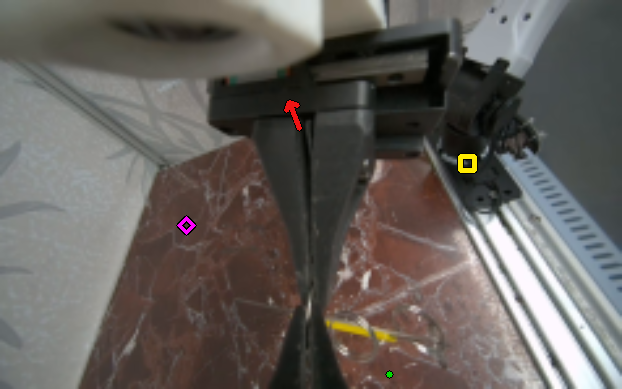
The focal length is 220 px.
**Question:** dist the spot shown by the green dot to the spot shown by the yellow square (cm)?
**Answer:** 30.3 cm.

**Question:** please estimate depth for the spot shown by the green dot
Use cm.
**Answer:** 26.4 cm.

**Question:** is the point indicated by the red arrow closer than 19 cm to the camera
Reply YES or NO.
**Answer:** YES.

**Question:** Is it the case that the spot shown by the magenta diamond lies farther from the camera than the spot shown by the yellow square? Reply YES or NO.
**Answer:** YES.

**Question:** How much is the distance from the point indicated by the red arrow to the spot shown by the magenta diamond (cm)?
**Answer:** 52.6 cm.

